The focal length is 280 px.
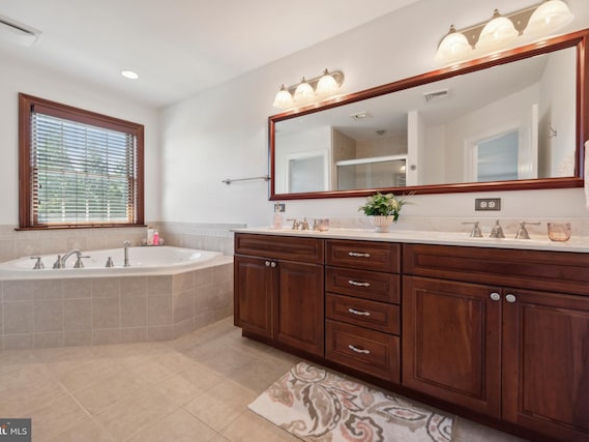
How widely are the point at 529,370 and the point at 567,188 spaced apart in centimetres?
96

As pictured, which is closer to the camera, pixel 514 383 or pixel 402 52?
pixel 514 383

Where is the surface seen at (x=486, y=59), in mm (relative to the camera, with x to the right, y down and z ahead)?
(1133, -956, 1645)

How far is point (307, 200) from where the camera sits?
2.39 m

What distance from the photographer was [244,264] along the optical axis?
6.85 feet

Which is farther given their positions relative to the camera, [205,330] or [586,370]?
[205,330]

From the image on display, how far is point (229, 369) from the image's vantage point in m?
1.79

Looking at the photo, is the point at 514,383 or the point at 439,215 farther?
the point at 439,215

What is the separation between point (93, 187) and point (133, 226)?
24.1 inches

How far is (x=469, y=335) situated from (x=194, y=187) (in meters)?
3.01

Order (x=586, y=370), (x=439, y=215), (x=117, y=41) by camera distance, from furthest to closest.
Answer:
(x=117, y=41) → (x=439, y=215) → (x=586, y=370)

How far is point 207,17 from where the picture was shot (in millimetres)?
2019

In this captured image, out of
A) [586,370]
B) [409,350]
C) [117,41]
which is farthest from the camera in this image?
[117,41]

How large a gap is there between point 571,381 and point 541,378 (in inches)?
3.5

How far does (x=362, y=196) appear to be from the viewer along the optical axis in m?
2.08

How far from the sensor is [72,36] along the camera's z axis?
2.21 meters

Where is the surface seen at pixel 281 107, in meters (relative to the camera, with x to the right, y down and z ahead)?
(-0.12, -1.02, 2.47)

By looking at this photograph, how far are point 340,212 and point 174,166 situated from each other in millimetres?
2408

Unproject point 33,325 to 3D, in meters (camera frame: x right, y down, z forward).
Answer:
(-1.93, 0.78, 2.01)

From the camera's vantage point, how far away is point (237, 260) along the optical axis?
6.98ft

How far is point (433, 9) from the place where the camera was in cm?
183

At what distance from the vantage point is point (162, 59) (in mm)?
2554

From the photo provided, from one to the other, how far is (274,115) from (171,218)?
1.99m
